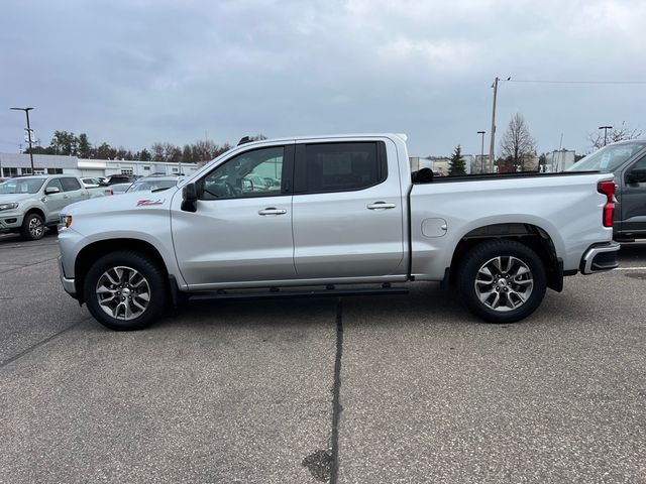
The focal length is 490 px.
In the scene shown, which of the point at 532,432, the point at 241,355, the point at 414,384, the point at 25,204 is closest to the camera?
the point at 532,432

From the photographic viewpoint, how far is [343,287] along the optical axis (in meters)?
5.30

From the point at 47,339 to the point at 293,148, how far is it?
324 centimetres

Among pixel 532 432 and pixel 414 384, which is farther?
pixel 414 384

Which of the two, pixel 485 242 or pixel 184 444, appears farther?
pixel 485 242

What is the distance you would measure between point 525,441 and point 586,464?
341 millimetres

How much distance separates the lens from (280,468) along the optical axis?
9.14 feet

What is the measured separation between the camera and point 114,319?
5.11 metres

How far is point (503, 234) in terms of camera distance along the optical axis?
198 inches

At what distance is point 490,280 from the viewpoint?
497cm

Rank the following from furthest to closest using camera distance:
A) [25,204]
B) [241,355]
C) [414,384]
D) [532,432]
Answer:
[25,204], [241,355], [414,384], [532,432]

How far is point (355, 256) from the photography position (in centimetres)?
492

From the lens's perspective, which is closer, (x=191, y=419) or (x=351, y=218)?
(x=191, y=419)

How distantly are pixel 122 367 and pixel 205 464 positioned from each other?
5.86ft

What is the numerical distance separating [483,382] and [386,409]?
862 millimetres

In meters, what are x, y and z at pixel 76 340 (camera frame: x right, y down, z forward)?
(-2.53, 1.01, 5.02)

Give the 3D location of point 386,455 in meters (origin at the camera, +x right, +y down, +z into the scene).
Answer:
(0.37, 1.25, 2.87)

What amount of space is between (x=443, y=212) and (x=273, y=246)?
68.2 inches

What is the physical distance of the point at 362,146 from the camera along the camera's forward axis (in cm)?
507

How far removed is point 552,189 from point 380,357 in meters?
2.39

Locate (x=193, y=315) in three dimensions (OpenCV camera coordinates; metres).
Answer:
(-1.52, 0.86, 5.72)

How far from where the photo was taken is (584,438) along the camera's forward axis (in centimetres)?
295

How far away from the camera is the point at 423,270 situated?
501 cm
